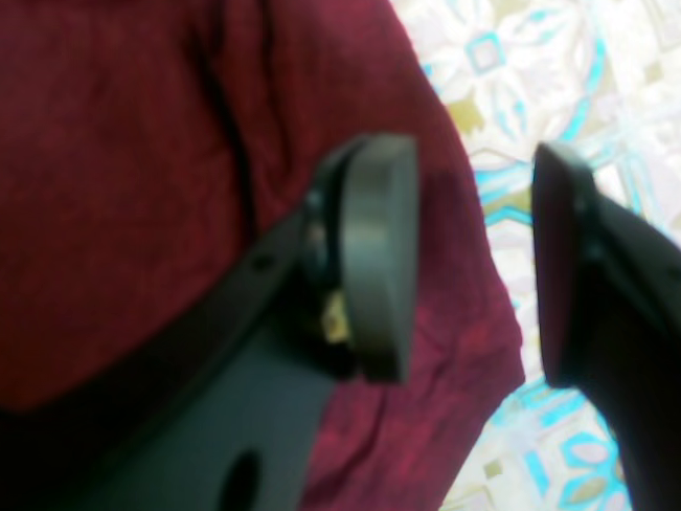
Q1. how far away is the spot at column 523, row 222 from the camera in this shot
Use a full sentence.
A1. The distance between the lens and the spot at column 523, row 222 is 204 millimeters.

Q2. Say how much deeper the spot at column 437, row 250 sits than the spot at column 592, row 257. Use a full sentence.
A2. The front-to-back separation from the spot at column 592, row 257 back to the spot at column 437, row 250 is 124 millimeters.

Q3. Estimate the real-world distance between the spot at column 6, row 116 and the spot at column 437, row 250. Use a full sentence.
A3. distance from the spot at column 6, row 116 to the spot at column 437, row 250 is roughly 142 millimeters

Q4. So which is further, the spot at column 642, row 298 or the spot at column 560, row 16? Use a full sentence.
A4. In this photo, of the spot at column 642, row 298 and the spot at column 560, row 16, the more distant one is the spot at column 560, row 16.

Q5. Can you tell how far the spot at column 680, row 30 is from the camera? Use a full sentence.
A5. The spot at column 680, row 30 appears at a camera distance of 184 millimeters.

